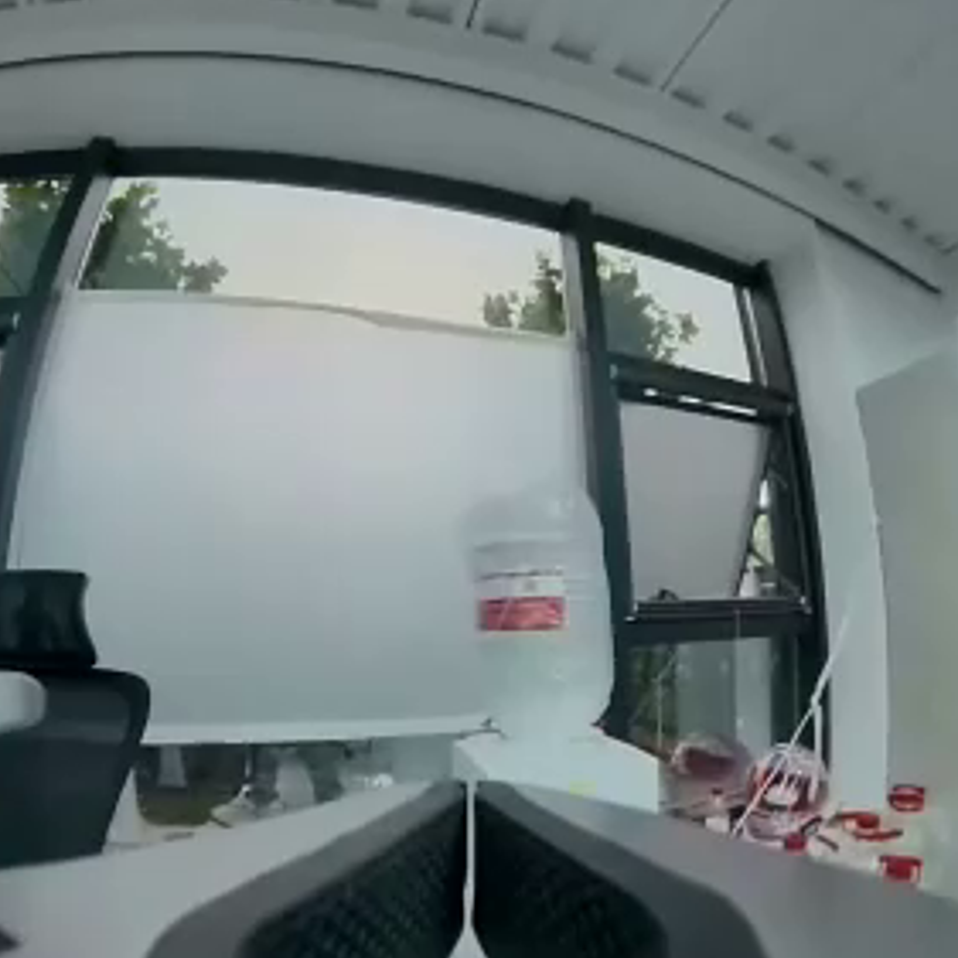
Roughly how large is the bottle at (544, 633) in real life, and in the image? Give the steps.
Physical size ≈ 41.4 cm
Opposite edges: (530, 490), (555, 734)
Size in the image = sqrt((555 - 530)^2 + (734 - 490)^2) = 245 px
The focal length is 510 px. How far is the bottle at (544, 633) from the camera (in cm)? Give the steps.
Distance = focal length * physical size / size in the image = 510 * 41.4 / 245 = 86.2 cm
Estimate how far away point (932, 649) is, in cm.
121.8
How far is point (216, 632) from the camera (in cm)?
122.3
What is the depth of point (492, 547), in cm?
88.3
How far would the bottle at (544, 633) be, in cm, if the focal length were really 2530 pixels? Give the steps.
Distance = focal length * physical size / size in the image = 2530 * 41.4 / 245 = 427.5 cm
